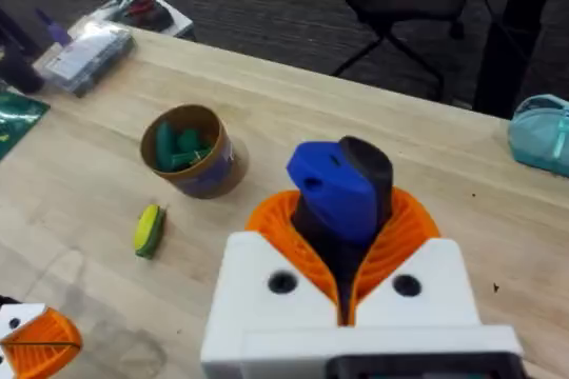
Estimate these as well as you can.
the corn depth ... 63.6 cm
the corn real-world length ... 9.1 cm
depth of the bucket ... 67.8 cm
